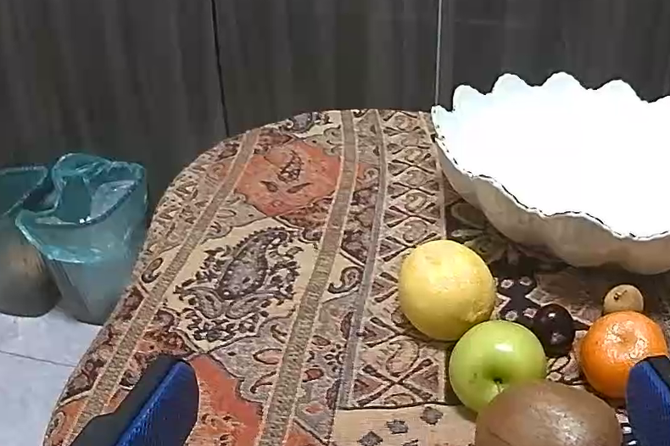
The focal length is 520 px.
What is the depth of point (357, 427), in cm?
23.9
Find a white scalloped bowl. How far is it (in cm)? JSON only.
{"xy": [604, 175], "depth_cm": 46.1}
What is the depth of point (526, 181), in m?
0.452
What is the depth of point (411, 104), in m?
0.926
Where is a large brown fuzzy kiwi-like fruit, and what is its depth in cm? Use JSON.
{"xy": [547, 443], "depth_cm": 18.3}
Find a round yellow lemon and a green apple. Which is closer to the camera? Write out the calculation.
Round yellow lemon: pixel (449, 294), depth ≈ 27.0 cm
Green apple: pixel (495, 355), depth ≈ 23.5 cm
Depths: 23.5 < 27.0
Answer: green apple
